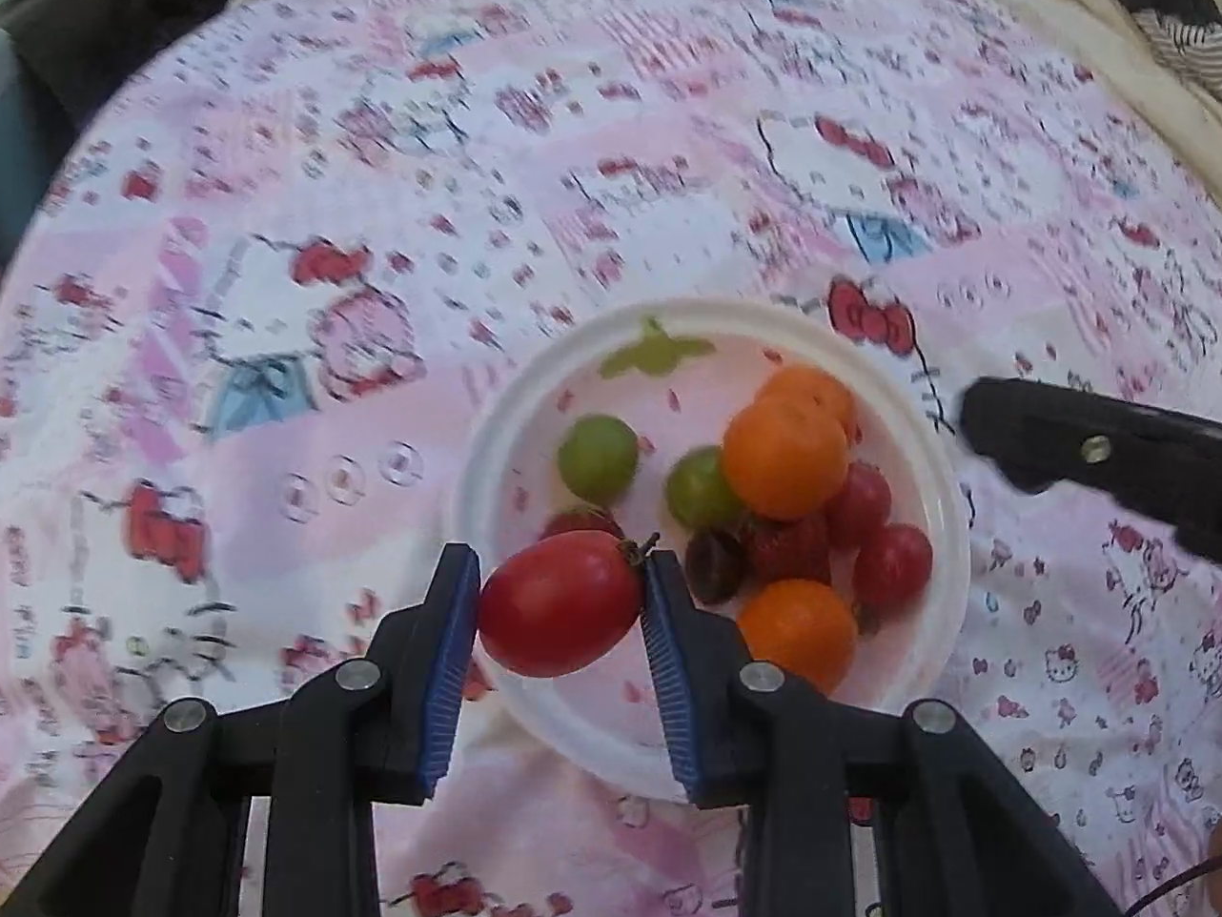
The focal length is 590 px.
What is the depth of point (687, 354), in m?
0.25
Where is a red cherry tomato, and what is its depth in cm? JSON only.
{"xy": [560, 602], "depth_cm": 10.7}
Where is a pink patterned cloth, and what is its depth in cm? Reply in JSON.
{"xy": [264, 301], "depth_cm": 26.3}
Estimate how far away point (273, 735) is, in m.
0.07
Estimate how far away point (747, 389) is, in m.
0.24
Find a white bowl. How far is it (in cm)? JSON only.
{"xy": [598, 714], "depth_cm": 17.4}
